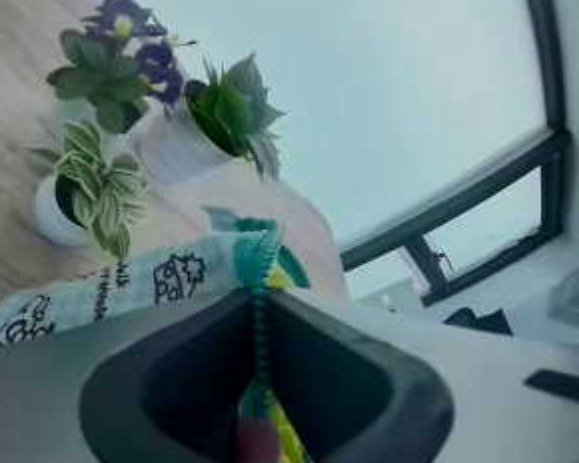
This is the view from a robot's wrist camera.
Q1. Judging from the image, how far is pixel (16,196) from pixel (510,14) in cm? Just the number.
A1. 133.0

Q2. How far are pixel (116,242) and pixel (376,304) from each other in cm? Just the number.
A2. 110.6

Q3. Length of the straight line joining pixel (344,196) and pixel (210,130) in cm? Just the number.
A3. 108.2

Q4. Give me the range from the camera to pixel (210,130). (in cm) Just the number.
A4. 27.9

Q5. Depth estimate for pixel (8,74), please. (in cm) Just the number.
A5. 17.9

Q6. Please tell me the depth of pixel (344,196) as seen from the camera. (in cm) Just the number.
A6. 131.3

